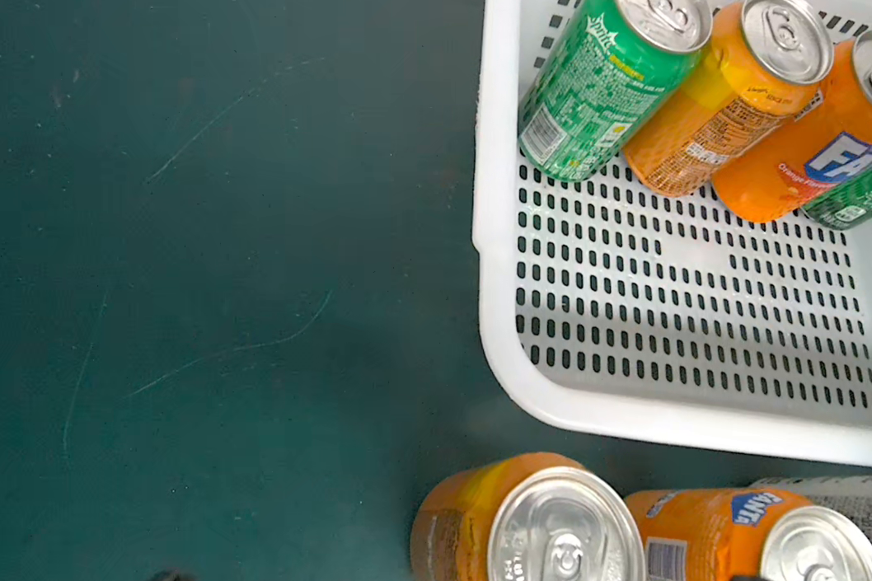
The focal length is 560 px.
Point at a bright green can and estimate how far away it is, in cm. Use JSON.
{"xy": [626, 53], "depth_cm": 25.9}
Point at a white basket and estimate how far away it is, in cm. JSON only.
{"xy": [808, 345], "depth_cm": 36.2}
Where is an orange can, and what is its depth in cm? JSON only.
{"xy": [527, 559], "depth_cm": 17.3}
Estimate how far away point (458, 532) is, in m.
0.19
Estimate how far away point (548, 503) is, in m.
0.18
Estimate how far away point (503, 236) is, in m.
0.22
